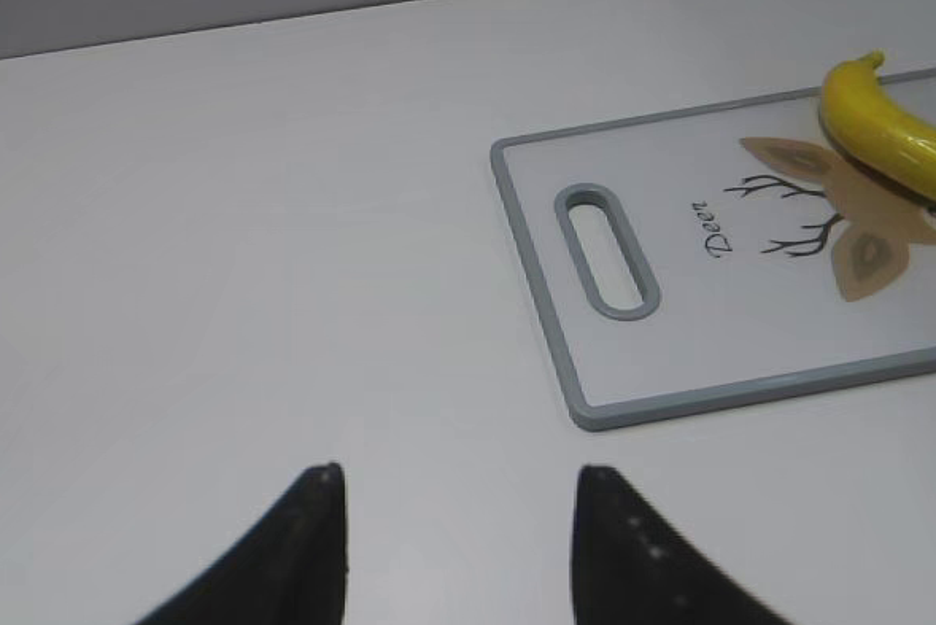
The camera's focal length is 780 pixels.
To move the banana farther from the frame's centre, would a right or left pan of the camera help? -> left
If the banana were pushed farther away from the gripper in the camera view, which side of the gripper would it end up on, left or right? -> right
